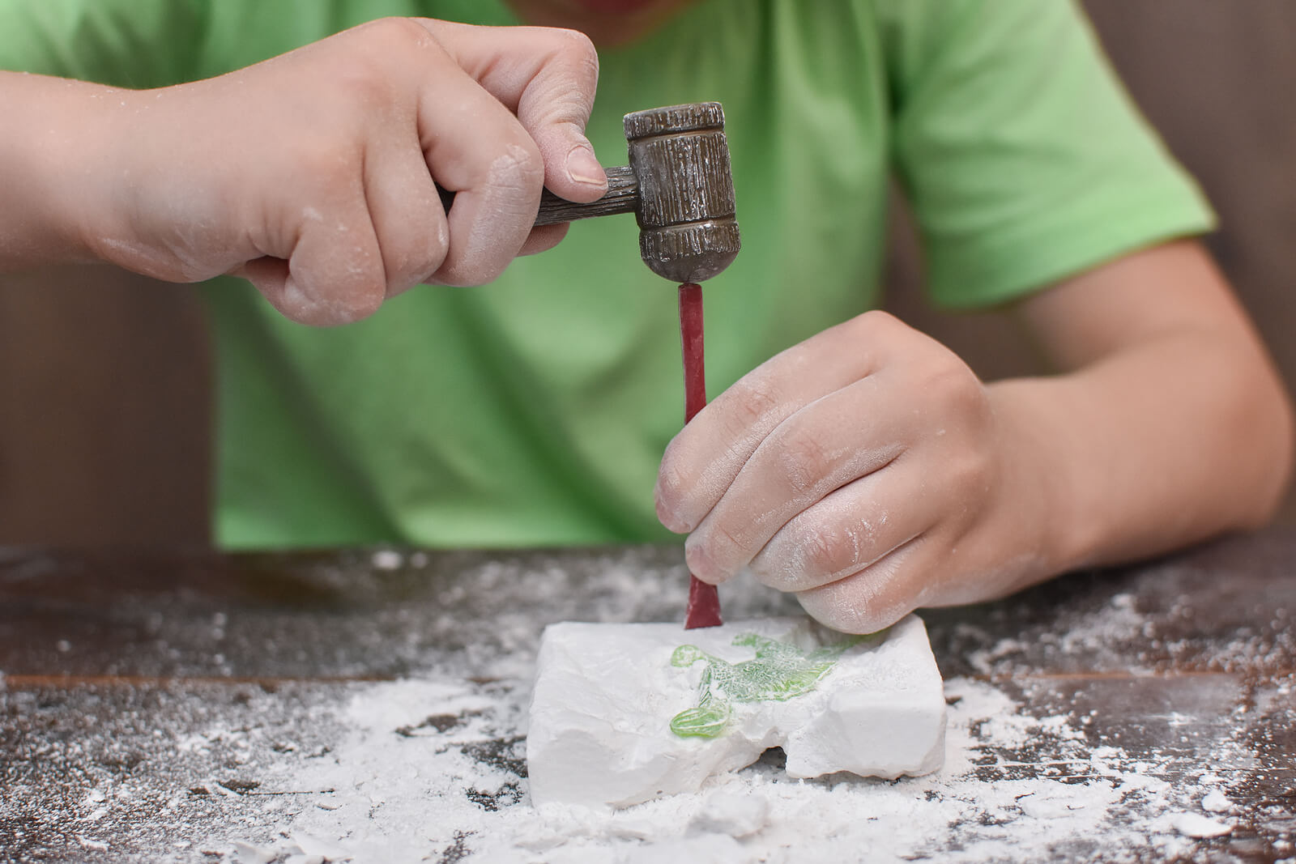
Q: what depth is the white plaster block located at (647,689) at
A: 37.8 centimeters.
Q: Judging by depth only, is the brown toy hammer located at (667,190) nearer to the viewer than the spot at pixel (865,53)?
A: Yes.
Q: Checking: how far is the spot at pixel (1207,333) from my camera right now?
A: 53.4 centimeters.
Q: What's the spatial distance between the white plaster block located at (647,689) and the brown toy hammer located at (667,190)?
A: 12.3 centimeters.
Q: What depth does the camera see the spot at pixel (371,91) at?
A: 35.2 centimeters.
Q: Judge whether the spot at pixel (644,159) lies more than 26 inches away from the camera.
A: No.
